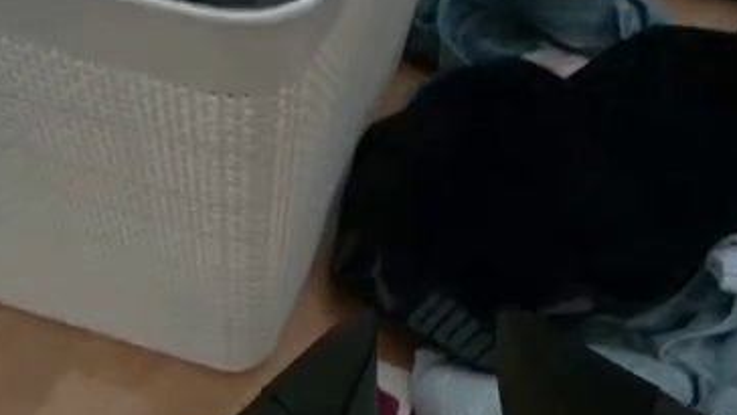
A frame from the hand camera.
Question for the scene: gripper goes 2.2 inches ahead in its facing direction — is the bin @ (73,160) still beyond it?
Yes
How far do I need to slide sideways to line up with the bin @ (73,160)? Use a full sentence.
Lining my fingers up with the bin @ (73,160) takes a sideways move of 4.6 inches to the left.
